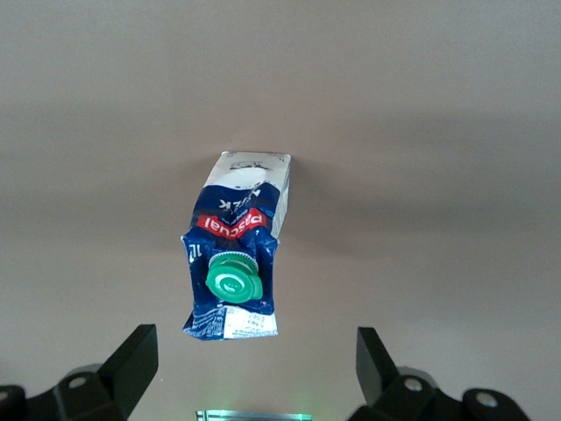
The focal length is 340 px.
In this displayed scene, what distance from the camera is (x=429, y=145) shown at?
1.172 ft

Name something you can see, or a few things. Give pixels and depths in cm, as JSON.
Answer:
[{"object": "milk", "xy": [235, 264], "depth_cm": 19.9}]

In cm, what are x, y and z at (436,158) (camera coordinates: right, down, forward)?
(16.5, -5.8, 36.3)

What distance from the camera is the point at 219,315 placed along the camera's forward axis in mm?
220

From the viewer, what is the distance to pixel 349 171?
373 mm

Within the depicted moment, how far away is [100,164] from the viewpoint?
14.94 inches

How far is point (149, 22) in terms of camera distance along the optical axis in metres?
0.315

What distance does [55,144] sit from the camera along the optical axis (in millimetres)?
370

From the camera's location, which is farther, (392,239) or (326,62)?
(392,239)

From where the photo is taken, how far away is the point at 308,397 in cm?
54.3

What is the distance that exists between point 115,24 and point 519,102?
40.0cm

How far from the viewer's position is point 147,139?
0.365m

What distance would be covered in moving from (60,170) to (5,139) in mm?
62

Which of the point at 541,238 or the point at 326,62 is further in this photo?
the point at 541,238

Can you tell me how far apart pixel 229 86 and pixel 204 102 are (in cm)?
3.0

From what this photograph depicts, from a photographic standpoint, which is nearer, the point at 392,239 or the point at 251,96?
the point at 251,96

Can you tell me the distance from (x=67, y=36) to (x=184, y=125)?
13.3cm

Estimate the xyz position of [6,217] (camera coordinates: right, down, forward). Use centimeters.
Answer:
(-34.0, 0.8, 41.4)
